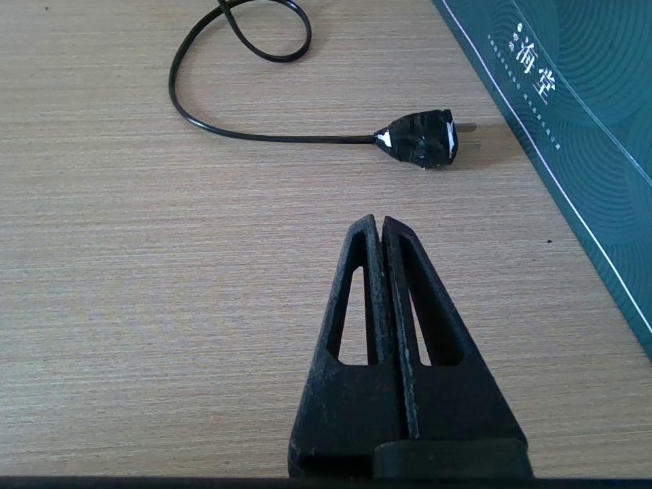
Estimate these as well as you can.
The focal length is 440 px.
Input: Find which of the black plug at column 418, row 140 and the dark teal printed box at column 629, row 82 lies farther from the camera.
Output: The black plug.
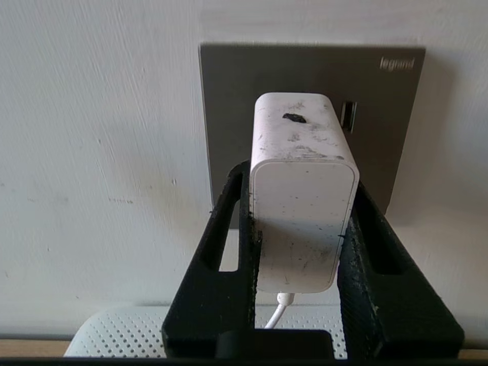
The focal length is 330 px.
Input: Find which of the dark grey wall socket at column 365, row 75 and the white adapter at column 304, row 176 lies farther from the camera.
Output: The dark grey wall socket.
